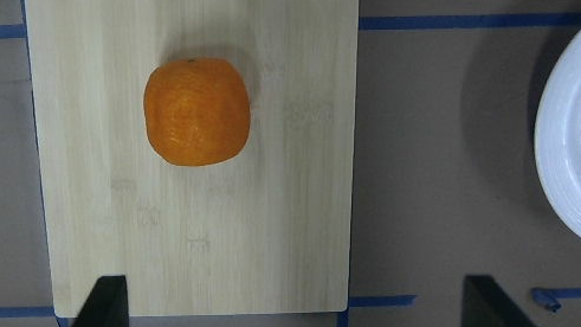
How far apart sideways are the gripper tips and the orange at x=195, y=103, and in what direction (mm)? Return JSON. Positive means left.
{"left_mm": 46}

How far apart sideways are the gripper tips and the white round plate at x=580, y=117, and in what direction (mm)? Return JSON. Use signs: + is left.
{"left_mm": -240}

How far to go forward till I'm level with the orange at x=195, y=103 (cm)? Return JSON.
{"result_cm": 18.6}

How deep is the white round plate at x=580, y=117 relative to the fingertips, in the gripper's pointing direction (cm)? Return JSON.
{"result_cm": 26.3}

